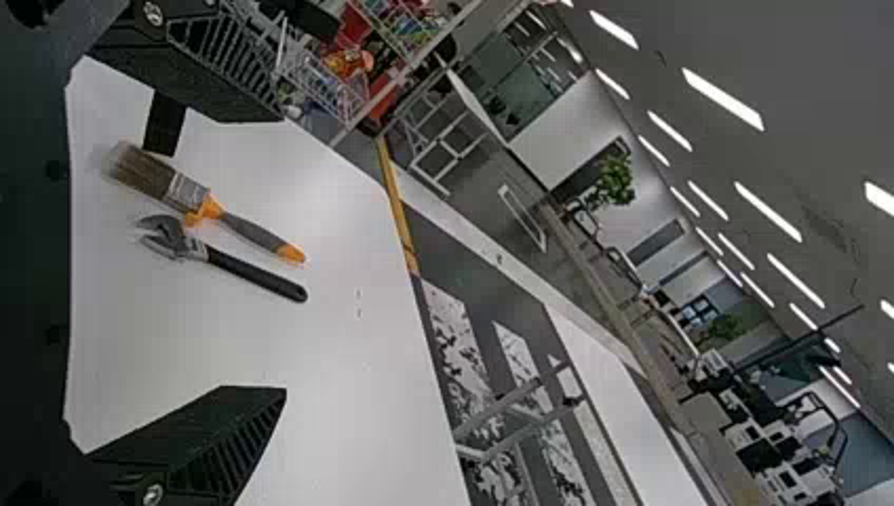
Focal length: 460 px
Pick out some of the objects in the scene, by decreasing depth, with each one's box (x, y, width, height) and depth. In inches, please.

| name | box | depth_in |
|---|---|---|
| green potted plant | [698, 314, 46, 36] | 329.1 |
| green potted plant | [584, 154, 51, 57] | 293.3 |
| paint brush | [110, 143, 196, 121] | 18.3 |

